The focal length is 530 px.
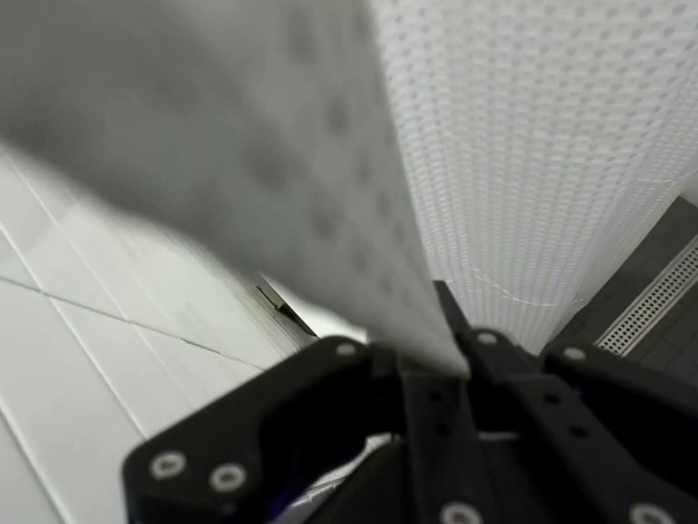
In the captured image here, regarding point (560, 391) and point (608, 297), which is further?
point (608, 297)

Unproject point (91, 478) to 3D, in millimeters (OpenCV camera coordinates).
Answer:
(-93, 78, 190)

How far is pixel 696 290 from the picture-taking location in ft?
4.733

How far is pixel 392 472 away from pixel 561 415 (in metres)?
0.032

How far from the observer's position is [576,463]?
81 millimetres

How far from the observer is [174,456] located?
0.282 ft

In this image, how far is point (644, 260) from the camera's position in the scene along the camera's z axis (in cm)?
149.6

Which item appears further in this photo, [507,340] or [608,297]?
[608,297]

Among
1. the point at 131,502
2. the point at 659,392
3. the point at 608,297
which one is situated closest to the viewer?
the point at 131,502

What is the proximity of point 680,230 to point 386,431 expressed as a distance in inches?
64.96

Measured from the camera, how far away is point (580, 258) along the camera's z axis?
0.421m

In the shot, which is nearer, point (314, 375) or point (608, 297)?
point (314, 375)

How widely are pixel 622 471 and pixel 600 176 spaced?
0.801 ft

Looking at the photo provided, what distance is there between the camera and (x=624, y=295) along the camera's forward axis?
147.6cm

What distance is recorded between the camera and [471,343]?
0.417 feet

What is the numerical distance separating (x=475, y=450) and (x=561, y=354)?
0.048 meters

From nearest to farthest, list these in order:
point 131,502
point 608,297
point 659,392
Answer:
point 131,502 → point 659,392 → point 608,297

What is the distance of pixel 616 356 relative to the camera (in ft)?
0.404

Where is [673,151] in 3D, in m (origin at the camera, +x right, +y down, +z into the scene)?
(0.294, -0.100, 0.495)

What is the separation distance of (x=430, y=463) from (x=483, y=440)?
21 mm

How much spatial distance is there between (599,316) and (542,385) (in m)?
1.518

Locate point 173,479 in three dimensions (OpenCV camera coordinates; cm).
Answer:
(-2.7, 3.4, 8.1)

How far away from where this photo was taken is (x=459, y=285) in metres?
0.519
